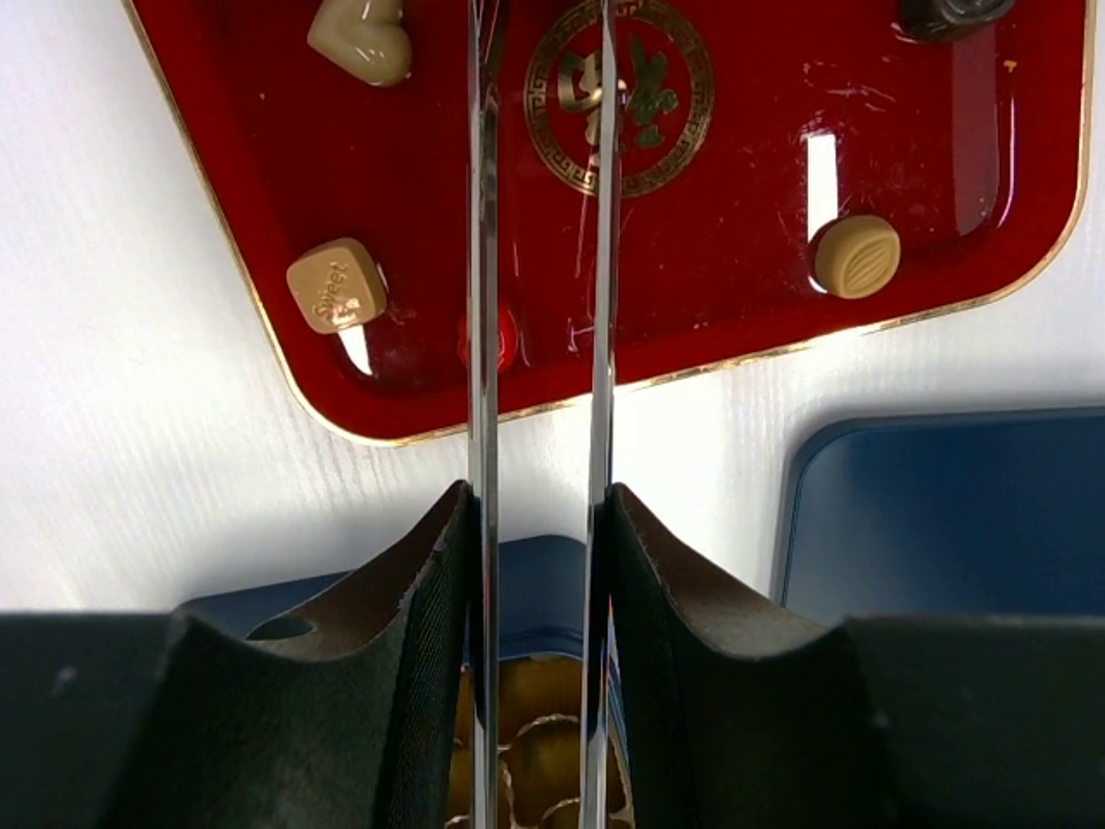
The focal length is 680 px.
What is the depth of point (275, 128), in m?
0.199
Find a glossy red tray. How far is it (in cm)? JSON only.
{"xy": [791, 116], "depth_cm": 19.8}
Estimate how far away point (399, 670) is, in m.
0.063
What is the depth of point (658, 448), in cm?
24.2
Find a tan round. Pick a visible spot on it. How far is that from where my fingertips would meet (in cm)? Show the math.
Where the fingertips would meet: at (539, 501), depth ≈ 14.9 cm
Tan round: at (857, 259), depth ≈ 19.9 cm
Ahead = object depth - fingertip depth = 19.9 - 14.9 = 5.0 cm
Right of the fingertips ≈ 9.3 cm
Down from the fingertips ≈ -6.5 cm
Straight-line distance = sqrt(ahead^2 + right^2 + down^2) = sqrt(5.0^2 + 9.3^2 + (-6.5)^2) = 12.4 cm
